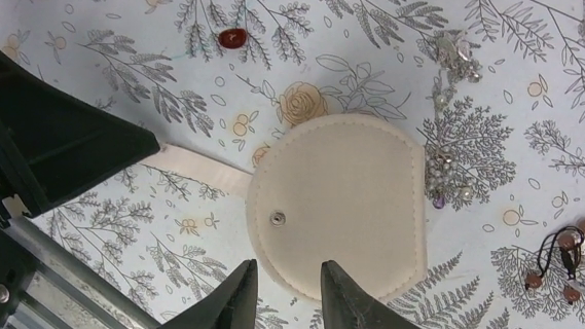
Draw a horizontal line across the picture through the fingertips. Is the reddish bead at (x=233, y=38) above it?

Yes.

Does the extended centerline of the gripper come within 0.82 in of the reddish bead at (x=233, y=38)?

No

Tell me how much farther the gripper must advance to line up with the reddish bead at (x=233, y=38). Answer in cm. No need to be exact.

Moving straight along its axis, the tool tip reaches the level of the reddish bead at (x=233, y=38) after 16 cm.

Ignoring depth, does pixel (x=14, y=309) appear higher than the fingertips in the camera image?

No.

